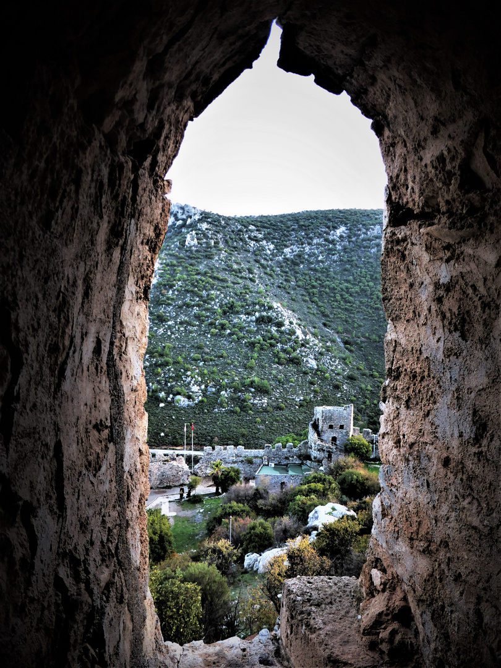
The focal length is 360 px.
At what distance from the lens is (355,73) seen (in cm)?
386

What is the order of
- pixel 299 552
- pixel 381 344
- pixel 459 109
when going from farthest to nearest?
pixel 381 344 > pixel 299 552 > pixel 459 109

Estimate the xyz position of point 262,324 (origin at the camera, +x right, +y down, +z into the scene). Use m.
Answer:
(1.38, -1.10, 41.25)

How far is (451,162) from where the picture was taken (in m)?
2.91

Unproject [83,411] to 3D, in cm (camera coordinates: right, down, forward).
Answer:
(-130, 61, 282)

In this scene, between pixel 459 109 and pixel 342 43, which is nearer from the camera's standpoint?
pixel 459 109

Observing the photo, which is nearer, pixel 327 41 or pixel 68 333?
pixel 68 333

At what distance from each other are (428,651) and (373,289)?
48.9 m

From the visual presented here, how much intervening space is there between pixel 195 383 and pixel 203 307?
37.1 ft

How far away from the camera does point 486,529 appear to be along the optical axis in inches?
109

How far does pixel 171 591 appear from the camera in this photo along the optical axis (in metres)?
8.62

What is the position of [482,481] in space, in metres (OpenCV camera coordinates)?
(1.82, 1.16, 2.84)

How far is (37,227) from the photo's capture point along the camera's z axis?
1.99 metres

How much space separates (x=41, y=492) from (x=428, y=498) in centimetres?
328

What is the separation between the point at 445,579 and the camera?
3.17m

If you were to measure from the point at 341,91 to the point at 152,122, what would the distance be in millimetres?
2432

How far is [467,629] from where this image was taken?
2.89 meters

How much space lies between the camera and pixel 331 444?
2489 centimetres

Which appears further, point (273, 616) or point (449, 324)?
point (273, 616)

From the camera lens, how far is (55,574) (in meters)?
2.32

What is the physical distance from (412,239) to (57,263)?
3253 mm

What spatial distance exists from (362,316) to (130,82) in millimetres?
46082

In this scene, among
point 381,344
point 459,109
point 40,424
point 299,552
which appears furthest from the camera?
point 381,344
